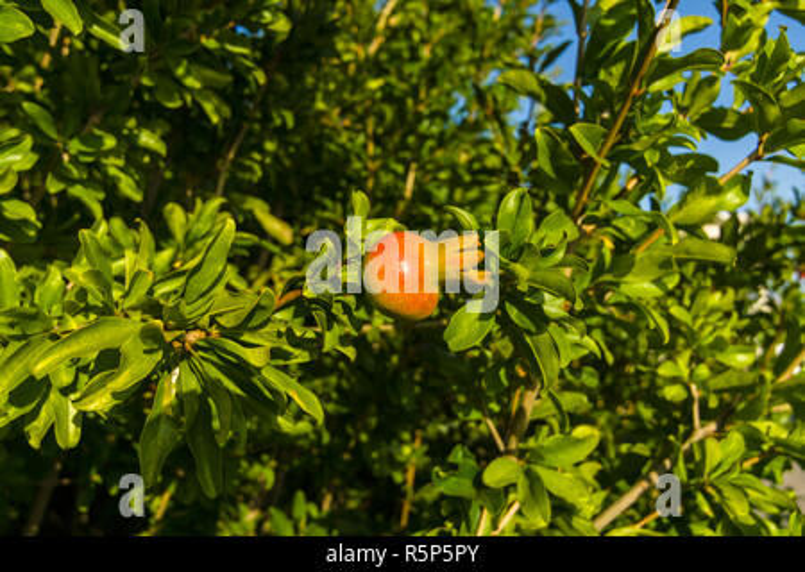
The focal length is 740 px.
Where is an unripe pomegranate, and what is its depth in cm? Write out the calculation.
Position in the image: (403, 276)
Edges: (396, 233), (412, 320)
Apparent size = √((412 − 396)² + (320 − 233)²) = 88 px
Real size ≈ 4.3 cm
Distance from the camera = focal length × real size / apparent size = 740 × 4.3 / 88 = 36.2 cm
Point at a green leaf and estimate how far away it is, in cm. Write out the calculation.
Position in the image: (160, 429)
Edges: (147, 487), (174, 370)
Apparent size = √((174 − 147)² + (487 − 370)²) = 120 px
Real size ≈ 5.4 cm
Distance from the camera = focal length × real size / apparent size = 740 × 5.4 / 120 = 33.3 cm
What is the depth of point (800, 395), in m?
0.467
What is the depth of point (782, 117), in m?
0.395
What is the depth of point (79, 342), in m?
0.316
